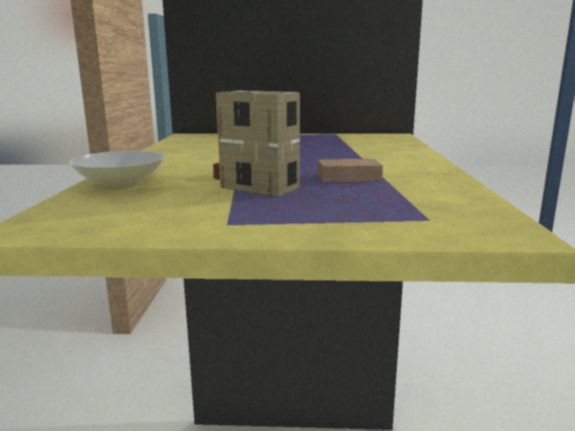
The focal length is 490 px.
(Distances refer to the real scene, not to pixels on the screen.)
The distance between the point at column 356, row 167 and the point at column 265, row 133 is 15.6 cm.
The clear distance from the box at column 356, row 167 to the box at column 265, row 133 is 4.7 cm.
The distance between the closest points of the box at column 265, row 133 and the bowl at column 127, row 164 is 8.1 cm.
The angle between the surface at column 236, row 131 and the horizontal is 90°.
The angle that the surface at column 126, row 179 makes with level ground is 41°.
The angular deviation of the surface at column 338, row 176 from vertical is 0°.
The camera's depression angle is 17°.
